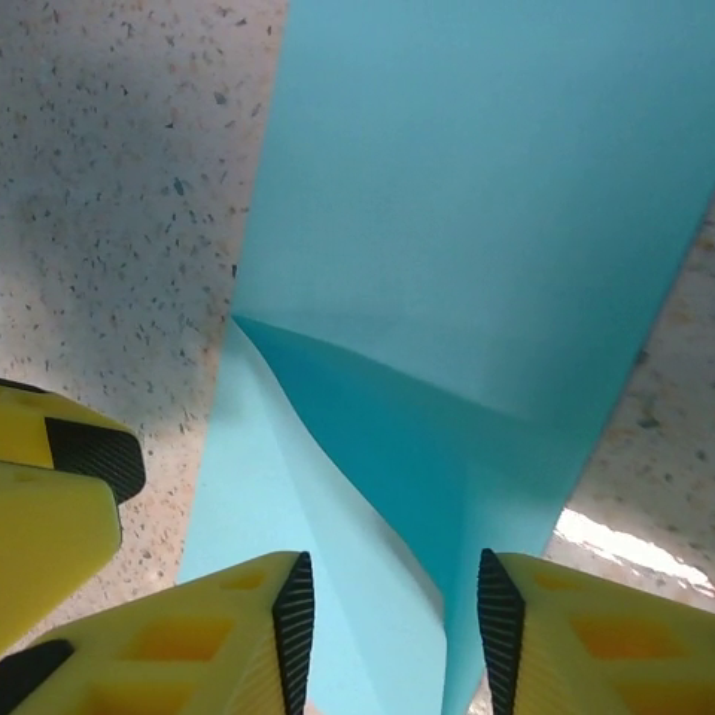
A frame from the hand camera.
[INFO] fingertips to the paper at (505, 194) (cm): 7
